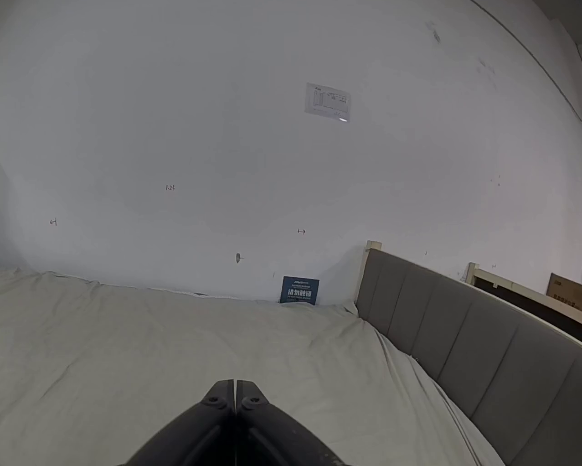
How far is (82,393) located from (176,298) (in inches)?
25.43

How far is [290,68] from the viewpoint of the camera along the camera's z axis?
3.658ft

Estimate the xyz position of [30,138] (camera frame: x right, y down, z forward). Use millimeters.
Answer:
(-1343, -595, 845)

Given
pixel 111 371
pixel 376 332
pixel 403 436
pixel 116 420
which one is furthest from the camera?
pixel 376 332

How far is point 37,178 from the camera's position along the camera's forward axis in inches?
34.76

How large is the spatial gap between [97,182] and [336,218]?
115.1 cm

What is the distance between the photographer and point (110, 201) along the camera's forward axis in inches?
39.31

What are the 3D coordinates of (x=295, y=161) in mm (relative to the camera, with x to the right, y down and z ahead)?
(27, -325, 1164)

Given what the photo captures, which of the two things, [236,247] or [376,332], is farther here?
[236,247]

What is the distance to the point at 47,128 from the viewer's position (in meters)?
0.869

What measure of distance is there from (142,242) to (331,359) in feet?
3.080

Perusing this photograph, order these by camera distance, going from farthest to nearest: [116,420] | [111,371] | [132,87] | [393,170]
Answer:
1. [393,170]
2. [132,87]
3. [111,371]
4. [116,420]

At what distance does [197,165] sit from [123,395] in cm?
94.7

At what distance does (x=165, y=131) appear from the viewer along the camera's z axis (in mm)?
1027

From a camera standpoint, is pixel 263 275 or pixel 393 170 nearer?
pixel 263 275

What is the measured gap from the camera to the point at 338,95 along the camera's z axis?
1.176m

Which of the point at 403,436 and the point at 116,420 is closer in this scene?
the point at 116,420

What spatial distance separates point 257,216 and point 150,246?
1.690ft

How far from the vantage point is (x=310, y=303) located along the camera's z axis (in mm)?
1242

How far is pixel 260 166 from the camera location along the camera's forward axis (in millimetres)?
1133

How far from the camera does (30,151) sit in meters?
0.854

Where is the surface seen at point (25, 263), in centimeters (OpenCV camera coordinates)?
(-144.0, 10.9, 89.1)

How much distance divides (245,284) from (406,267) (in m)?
0.700
